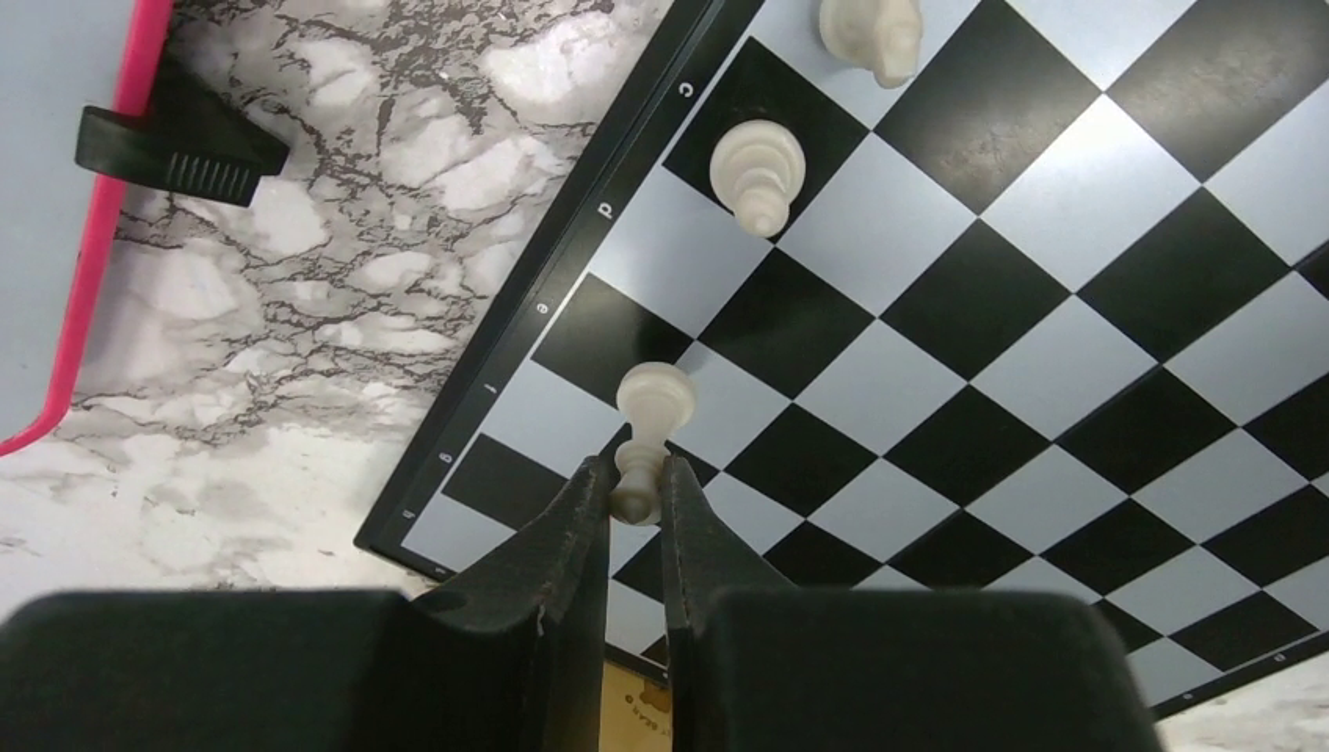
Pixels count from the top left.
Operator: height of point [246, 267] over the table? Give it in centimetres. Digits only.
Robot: 0
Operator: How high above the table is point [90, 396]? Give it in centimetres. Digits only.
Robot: 0
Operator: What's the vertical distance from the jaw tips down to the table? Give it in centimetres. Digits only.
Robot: 5
